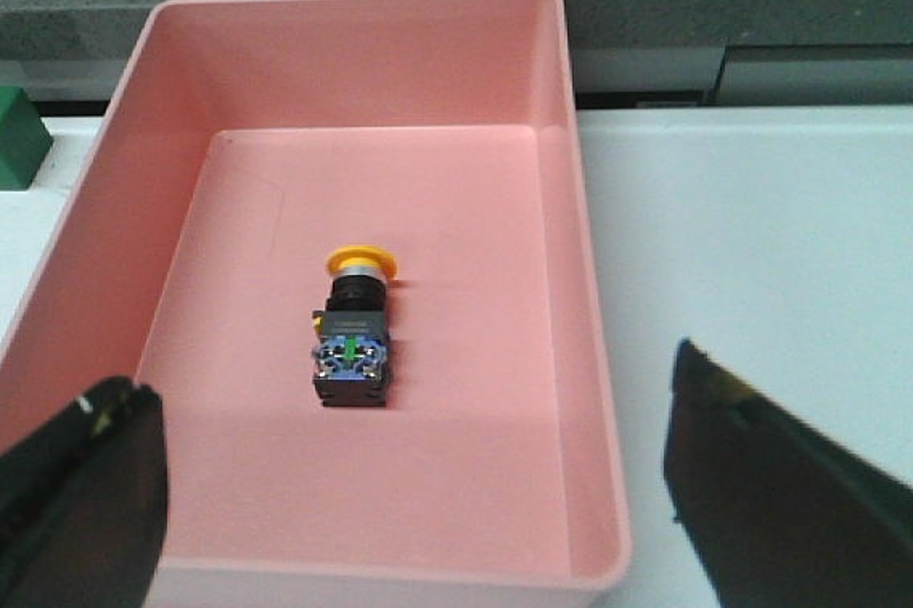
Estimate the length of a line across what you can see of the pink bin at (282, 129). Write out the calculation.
Physical span ≈ 23.5 cm
Edges: (16, 319), (596, 300)
Span in the image = √((596 - 16)² + (319 - 300)²) = 580 px
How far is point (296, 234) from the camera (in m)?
0.475
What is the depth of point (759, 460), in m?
0.089
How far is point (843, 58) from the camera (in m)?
0.491
